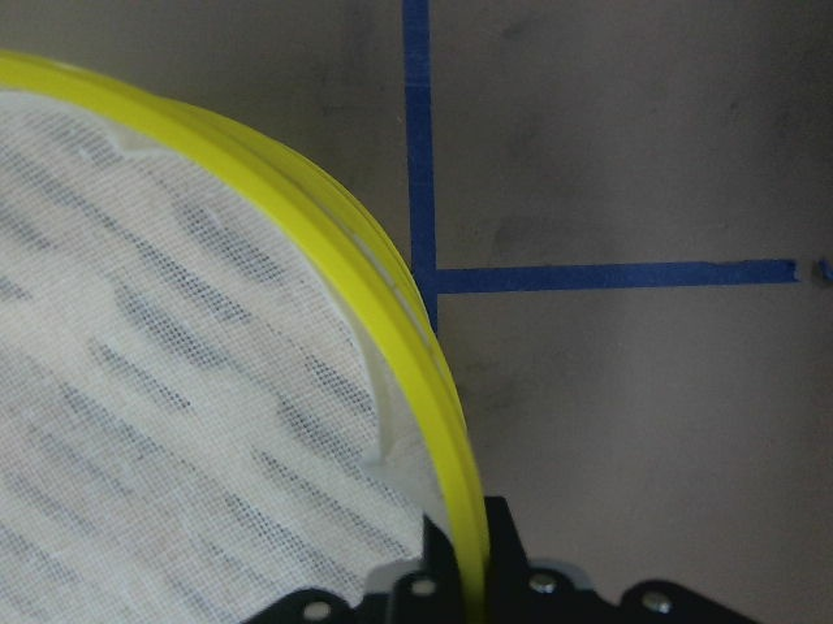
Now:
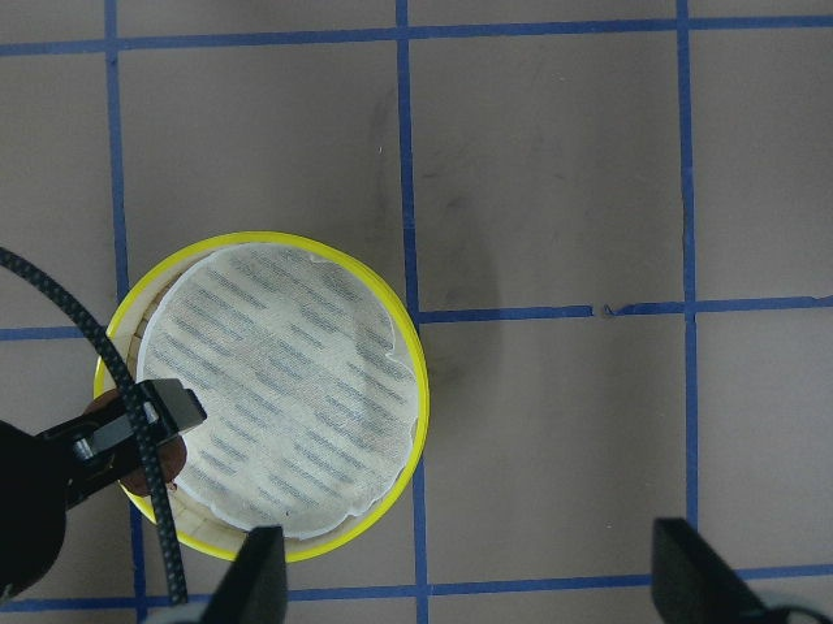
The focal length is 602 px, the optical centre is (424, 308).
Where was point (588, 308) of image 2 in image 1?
[787, 266]
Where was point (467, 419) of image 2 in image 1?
[530, 481]
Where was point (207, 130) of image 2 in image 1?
out of view
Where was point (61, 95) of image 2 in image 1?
out of view
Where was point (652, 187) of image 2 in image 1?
out of view
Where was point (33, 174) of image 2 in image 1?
out of view
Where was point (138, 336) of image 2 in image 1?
out of view
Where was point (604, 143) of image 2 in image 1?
out of view
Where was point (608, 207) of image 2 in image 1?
out of view
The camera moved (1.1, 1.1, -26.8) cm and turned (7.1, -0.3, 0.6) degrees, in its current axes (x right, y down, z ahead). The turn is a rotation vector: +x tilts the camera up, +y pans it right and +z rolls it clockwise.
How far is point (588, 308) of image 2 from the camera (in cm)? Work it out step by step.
Match in image 1: (787, 266)
Lens distortion: small
Without the rotation = (787, 266) rotated by (-7.1, 0.3, -0.6) degrees = (791, 337)
Shift in x = 791 - 588 = 203 px
Pixels from centre = 791 - 424 = 367 px
Depth = (focal length * move right - pixels from centre * move ahead) / shift = (602 * 1.1 - 367 * (-26.8)) / 203 = (662.2 - (-9835.6)) / 203 = 10497.8 / 203 = 51.7 cm
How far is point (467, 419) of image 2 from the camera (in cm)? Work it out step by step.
Match in image 1: (530, 481)
Lens distortion: small
Without the rotation = (530, 481) rotated by (-7.1, 0.3, -0.6) degrees = (540, 564)
Shift in y = 564 - 419 = 145 px
Pixels from centre = 564 - 308 = 256 px
Depth = (focal length * move down - pixels from centre * move ahead) / shift = (602 * 1.1 - 256 * (-26.8)) / 145 = (662.2 - (-6860.8)) / 145 = 7523 / 145 = 51.9 cm
